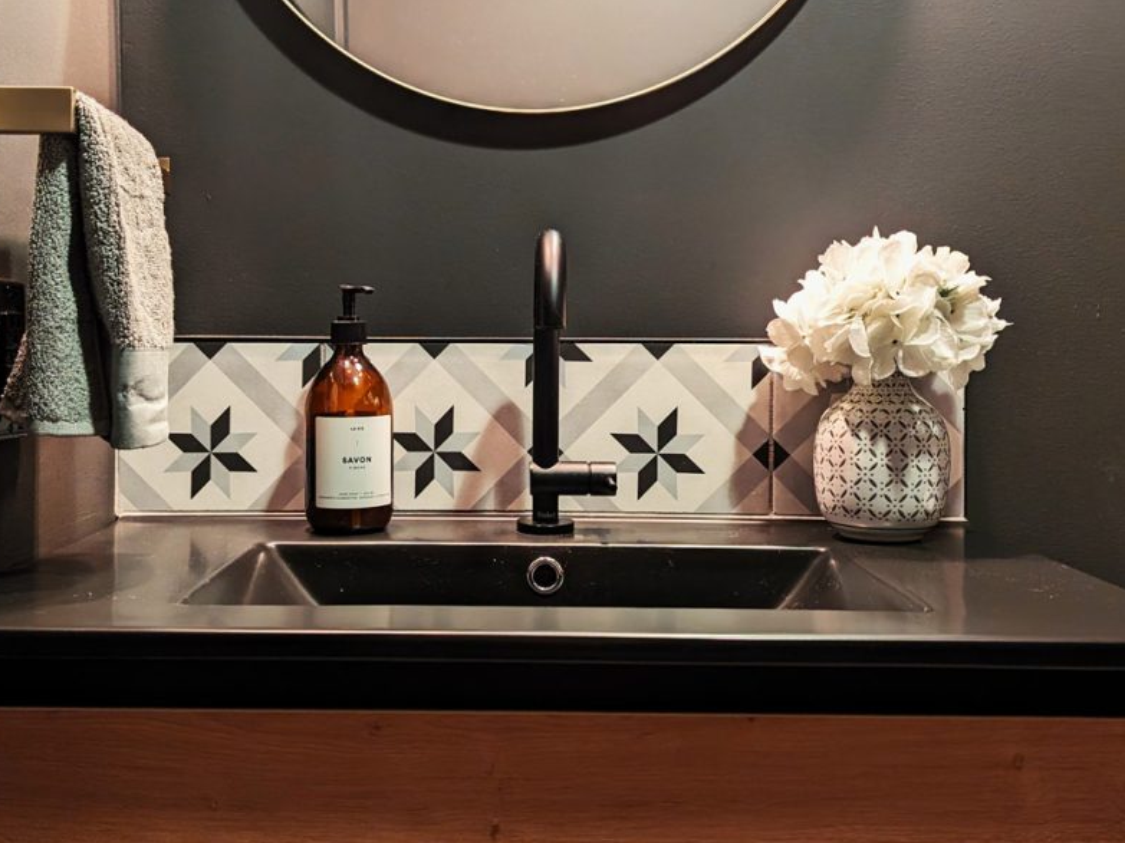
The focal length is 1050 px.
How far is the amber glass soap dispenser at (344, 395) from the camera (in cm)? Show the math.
Opposite edges: (350, 285), (348, 535)
True size ≈ 25.2 cm
Apparent size = √((350 - 348)² + (535 - 285)²) = 250 px
Distance from the camera = focal length × true size / apparent size = 1050 × 25.2 / 250 = 105.8 cm
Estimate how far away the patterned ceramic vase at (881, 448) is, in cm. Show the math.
Opposite edges: (892, 376), (892, 541)
True size ≈ 16.7 cm
Apparent size = 541 - 376 = 165 px
Distance from the camera = focal length × true size / apparent size = 1050 × 16.7 / 165 = 106.3 cm
